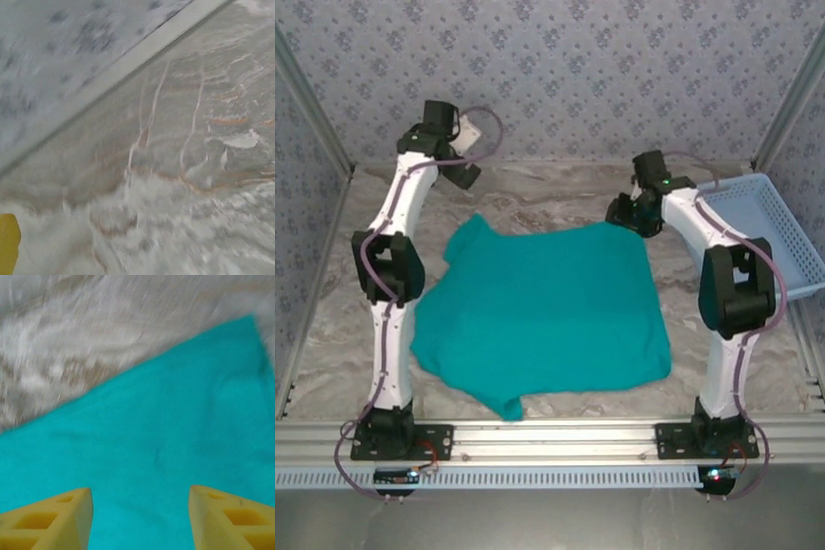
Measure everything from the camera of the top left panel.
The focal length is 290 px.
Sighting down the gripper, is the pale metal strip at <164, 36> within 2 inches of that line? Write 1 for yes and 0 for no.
1

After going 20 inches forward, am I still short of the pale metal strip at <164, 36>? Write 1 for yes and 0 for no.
0

